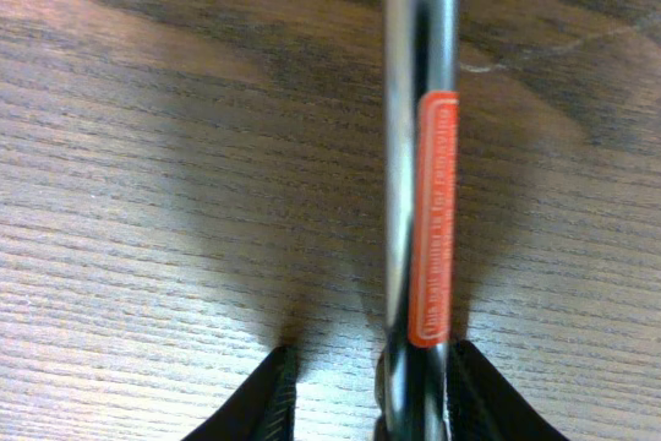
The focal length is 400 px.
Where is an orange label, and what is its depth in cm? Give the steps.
Location: (432, 252)
Endpoints: (428, 346), (438, 91)
Size in pixels = √((438 − 428)² + (346 − 91)²) = 255 px
Physical size ≈ 4.9 cm
Distance from the camera = focal length × physical size ÷ size in pixels = 400 × 4.9 ÷ 255 = 7.7 cm
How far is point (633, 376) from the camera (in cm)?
10.6
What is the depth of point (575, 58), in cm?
7.2
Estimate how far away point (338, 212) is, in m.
0.083
